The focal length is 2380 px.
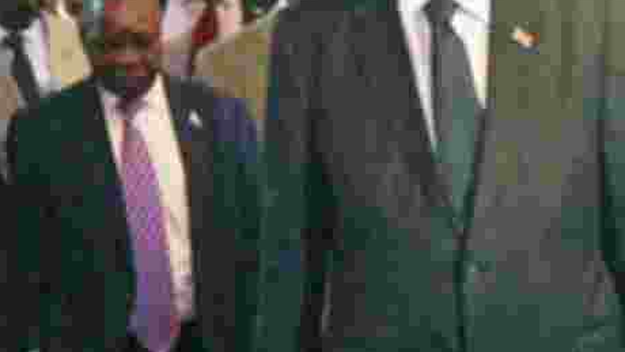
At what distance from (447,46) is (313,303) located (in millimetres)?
394

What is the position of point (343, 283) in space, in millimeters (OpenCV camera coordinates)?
(41, 143, 3183)

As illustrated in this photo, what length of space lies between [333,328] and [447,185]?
248 millimetres

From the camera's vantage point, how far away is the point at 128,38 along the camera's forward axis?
4.45 metres

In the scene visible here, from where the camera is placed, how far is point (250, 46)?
4960 mm

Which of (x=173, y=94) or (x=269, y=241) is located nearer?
(x=269, y=241)

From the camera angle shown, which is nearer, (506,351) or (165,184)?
(506,351)

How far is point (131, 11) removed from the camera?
4450 millimetres

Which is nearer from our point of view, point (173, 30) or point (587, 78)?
point (587, 78)

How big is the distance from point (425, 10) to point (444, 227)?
1.03ft

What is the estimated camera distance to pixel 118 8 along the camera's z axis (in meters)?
4.45

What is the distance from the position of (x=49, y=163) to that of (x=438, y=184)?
1.49 meters

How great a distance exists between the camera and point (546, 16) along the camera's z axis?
322 centimetres

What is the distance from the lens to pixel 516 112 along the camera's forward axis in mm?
3160

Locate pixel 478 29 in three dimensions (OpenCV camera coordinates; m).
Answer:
(0.23, -0.20, 3.24)

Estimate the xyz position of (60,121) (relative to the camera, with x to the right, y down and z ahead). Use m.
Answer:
(-0.48, -0.10, 4.50)

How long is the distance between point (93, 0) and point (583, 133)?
1.54 metres

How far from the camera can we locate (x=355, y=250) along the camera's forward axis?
124 inches

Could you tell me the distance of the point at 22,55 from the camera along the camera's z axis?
4917 mm

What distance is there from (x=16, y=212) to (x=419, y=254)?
1590 mm

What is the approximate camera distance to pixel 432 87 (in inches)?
126
